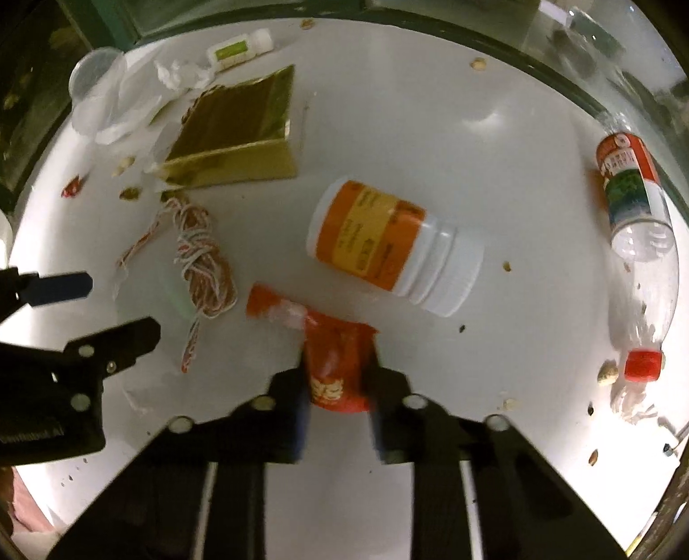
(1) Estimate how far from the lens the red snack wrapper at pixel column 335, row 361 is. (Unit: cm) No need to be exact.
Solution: About 10 centimetres.
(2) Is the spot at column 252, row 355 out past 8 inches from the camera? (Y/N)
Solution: N.
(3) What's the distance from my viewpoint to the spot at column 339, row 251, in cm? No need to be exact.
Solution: About 11 centimetres.
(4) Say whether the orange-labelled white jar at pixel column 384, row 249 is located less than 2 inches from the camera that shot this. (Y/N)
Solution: N.
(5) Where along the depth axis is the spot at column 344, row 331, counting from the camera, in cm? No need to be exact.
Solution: About 11 centimetres.
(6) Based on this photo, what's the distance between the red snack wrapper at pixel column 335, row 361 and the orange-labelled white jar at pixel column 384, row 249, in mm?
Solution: About 45 millimetres.
